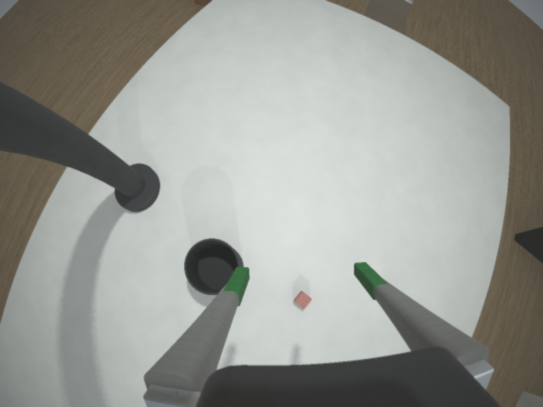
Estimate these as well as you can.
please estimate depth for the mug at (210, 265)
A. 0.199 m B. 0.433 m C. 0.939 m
B.
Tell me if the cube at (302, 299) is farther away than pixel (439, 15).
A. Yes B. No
B.
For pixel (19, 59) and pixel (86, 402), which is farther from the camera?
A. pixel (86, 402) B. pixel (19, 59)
B.
